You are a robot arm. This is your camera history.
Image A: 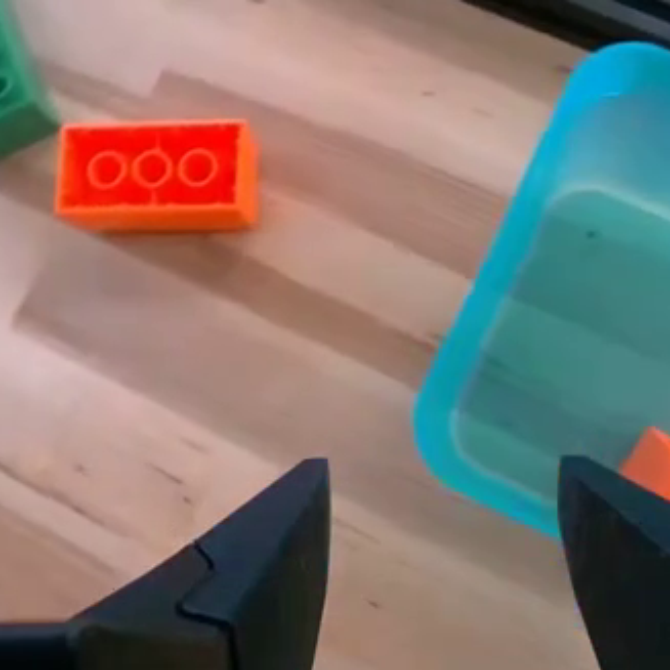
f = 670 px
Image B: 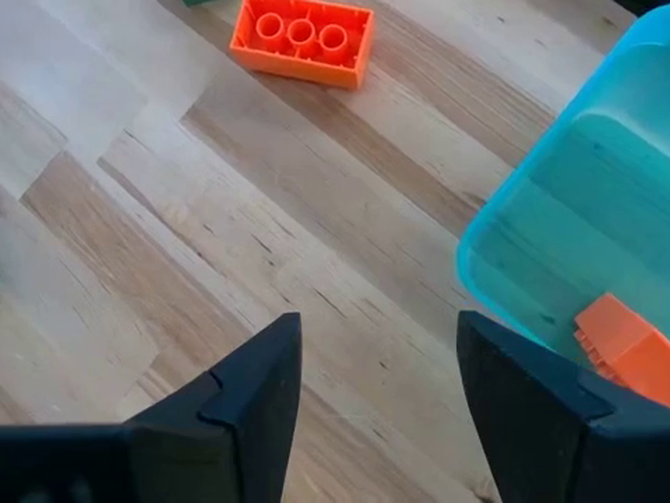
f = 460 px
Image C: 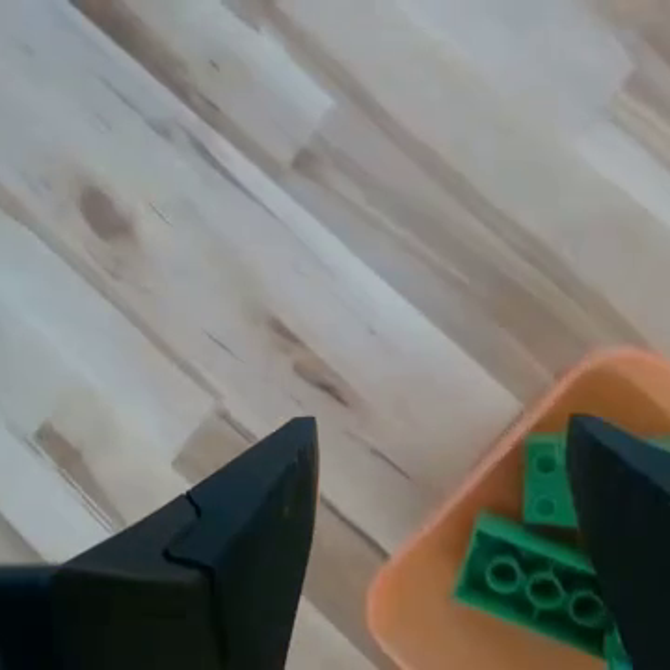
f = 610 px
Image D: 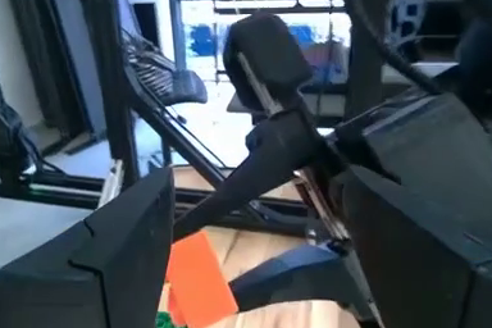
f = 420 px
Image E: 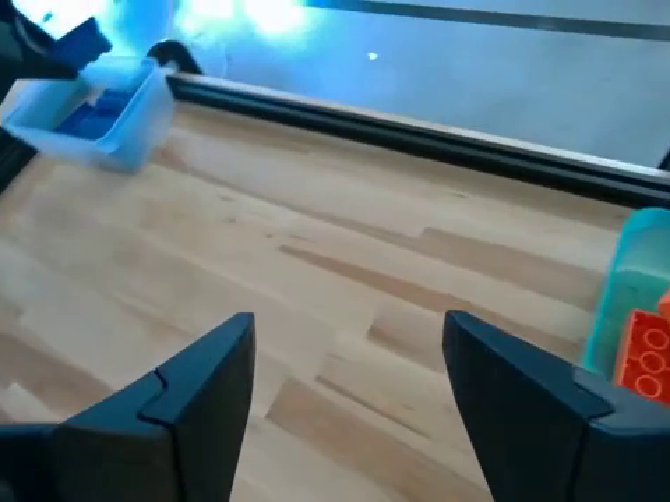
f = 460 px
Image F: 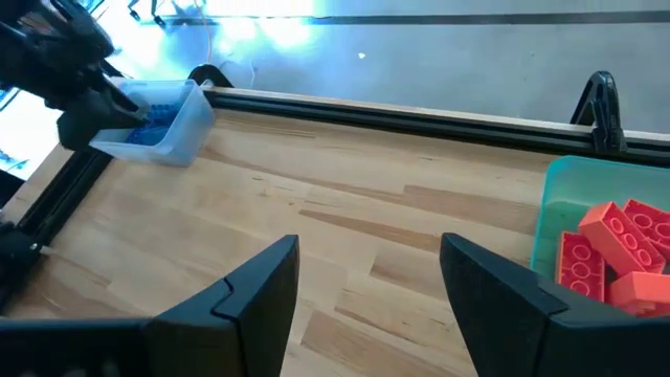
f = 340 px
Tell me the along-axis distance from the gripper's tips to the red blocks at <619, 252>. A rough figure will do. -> 138 mm
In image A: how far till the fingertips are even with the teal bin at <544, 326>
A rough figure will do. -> 128 mm
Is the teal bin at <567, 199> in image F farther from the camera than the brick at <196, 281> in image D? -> yes
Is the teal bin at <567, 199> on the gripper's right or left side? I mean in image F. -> right
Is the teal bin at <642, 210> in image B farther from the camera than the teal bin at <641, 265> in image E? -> no
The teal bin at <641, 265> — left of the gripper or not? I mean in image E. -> no
